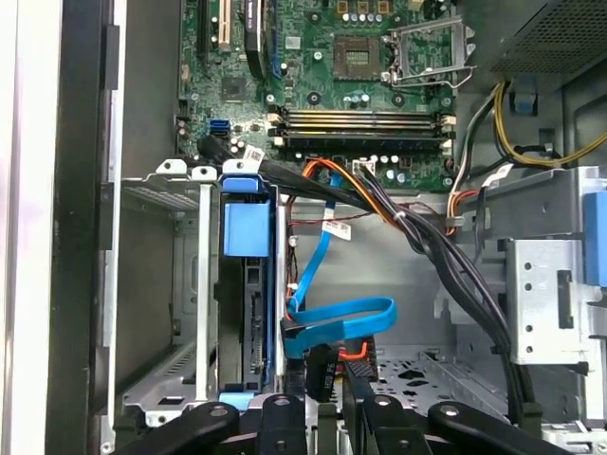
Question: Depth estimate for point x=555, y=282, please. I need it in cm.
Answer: about 18.2 cm

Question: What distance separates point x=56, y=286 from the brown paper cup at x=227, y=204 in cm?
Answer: I can't tell, because I don't see any brown paper cup.

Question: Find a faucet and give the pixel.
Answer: I don't see a faucet.

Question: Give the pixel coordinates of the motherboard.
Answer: x=313, y=85

